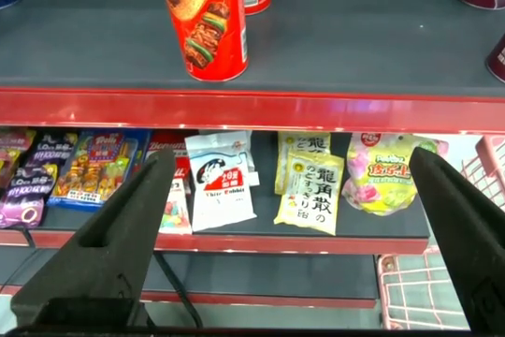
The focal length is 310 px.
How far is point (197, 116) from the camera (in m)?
0.315
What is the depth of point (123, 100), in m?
0.310
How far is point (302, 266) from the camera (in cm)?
103.4
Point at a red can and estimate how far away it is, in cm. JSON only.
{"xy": [209, 20], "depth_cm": 25.0}
